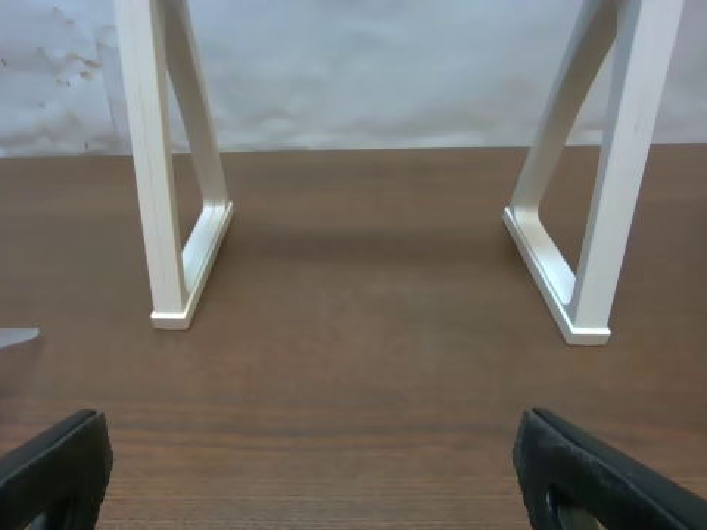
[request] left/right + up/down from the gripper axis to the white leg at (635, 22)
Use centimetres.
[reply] You'd move 16.1 centimetres right and 6.9 centimetres up.
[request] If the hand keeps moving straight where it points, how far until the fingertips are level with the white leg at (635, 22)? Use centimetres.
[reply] The white leg at (635, 22): 20.3 centimetres.
